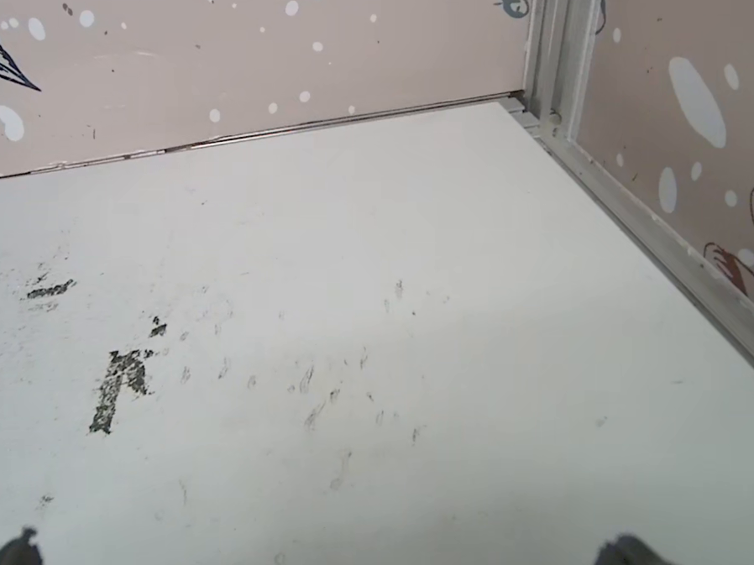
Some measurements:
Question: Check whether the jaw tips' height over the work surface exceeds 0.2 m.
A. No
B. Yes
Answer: A. No

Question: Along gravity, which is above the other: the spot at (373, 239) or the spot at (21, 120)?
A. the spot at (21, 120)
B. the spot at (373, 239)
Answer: A. the spot at (21, 120)

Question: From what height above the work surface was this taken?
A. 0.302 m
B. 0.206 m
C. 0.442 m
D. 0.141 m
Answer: B. 0.206 m

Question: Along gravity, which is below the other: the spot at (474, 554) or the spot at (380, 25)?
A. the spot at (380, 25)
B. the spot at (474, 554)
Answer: B. the spot at (474, 554)

